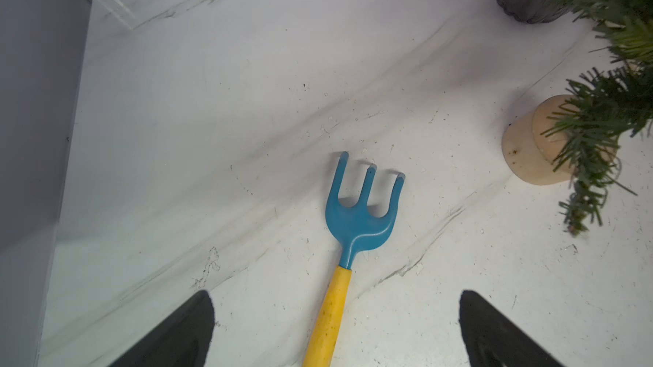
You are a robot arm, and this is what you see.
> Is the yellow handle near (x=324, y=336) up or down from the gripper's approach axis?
down
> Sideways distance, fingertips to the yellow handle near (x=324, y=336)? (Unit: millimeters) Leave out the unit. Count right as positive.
-14
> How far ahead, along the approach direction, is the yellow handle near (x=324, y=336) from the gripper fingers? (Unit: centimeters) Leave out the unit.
7.2
